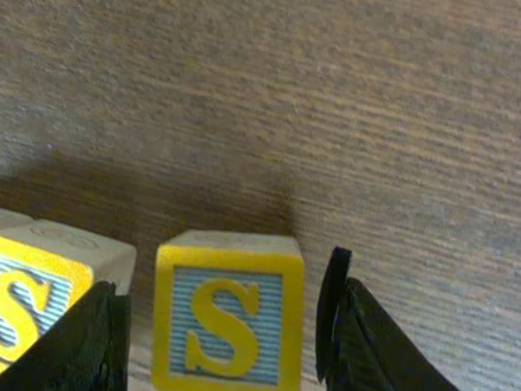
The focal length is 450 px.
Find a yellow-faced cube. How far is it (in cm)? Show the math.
Location: (226, 272)
Edge pixels: (154, 311), (301, 315)
Size in pixels = sqrt((301 - 154)^2 + (315 - 311)^2) = 147 px
Physical size: about 2.9 cm
Distance from the camera = focal length * physical size / size in pixels = 450 * 2.9 / 147 = 8.9 cm
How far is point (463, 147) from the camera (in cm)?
11.4
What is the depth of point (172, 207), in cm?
12.6
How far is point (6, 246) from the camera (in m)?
0.099
